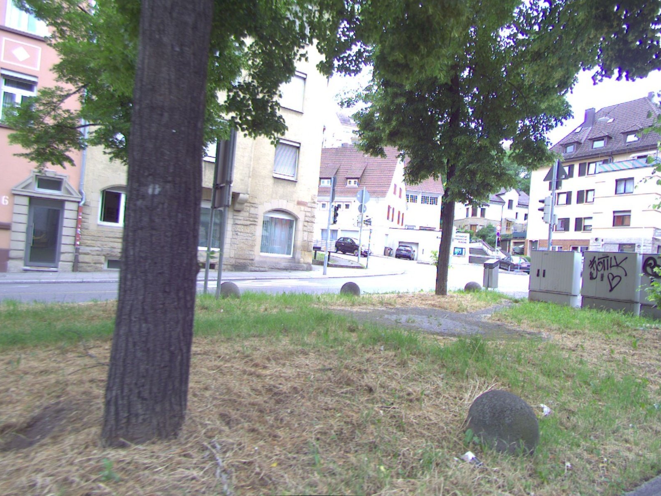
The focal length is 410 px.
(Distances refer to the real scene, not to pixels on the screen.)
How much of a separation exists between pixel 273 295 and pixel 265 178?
1158 centimetres

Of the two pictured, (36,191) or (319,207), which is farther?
(319,207)

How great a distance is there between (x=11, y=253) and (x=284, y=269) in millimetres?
10173

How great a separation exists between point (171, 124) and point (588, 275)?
421 inches

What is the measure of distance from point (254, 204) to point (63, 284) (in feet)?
29.1

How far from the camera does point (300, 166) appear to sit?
64.5 ft

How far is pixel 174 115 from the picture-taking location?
95.4 inches

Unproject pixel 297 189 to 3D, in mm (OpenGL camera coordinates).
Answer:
(-1596, 2695, -19604)

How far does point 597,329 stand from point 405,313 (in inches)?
118

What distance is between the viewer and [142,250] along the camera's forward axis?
7.61ft

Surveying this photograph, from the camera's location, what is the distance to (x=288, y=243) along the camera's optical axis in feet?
66.3

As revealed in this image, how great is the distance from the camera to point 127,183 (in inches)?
92.4

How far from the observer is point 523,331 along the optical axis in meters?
6.45

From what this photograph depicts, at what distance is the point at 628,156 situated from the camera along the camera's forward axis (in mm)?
42814

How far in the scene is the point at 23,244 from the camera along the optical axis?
1430cm

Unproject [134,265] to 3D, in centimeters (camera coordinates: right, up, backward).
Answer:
(-113, -10, -232)

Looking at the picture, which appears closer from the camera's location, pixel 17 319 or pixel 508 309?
pixel 17 319

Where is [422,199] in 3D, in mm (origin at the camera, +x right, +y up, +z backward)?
(14054, 7090, -63079)

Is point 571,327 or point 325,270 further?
point 325,270

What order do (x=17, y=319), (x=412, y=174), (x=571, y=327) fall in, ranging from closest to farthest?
(x=17, y=319)
(x=571, y=327)
(x=412, y=174)

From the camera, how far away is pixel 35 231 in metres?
14.5

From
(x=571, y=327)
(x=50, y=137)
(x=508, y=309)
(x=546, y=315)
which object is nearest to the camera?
(x=50, y=137)

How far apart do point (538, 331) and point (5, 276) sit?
14135 mm
